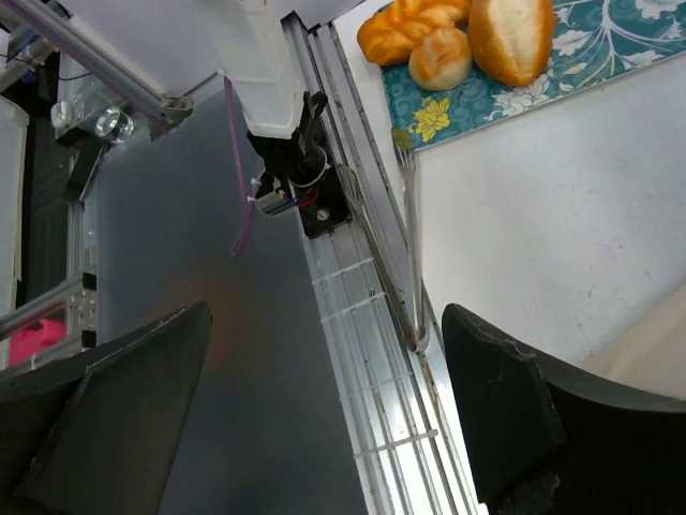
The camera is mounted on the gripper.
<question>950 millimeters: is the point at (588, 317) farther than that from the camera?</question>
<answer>no</answer>
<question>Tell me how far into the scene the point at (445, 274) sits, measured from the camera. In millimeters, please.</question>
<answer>Somewhere near 491 millimeters.</answer>
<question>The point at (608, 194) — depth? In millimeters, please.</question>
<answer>440 millimeters or so.</answer>
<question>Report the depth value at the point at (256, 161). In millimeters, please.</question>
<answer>Looks like 676 millimeters.</answer>
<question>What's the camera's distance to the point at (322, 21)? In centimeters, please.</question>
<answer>74 centimeters, roughly.</answer>
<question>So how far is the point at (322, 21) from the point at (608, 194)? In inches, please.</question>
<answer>22 inches or so.</answer>
